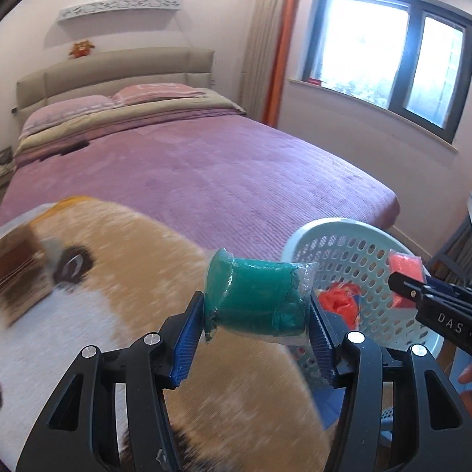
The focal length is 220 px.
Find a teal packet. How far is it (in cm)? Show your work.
Pixel: (256, 298)
Edge pixels: (205, 293), (309, 307)
Size in pixels = √((309 - 205)² + (307 - 293)²) = 105 px
Actual size ≈ 4.9 cm
Depth = focal length × actual size / size in pixels = 220 × 4.9 / 105 = 10.3 cm
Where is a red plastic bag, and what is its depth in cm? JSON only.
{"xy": [407, 264], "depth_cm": 18.7}
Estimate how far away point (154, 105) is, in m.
1.166
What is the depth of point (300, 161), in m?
0.990
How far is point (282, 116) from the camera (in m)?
2.056
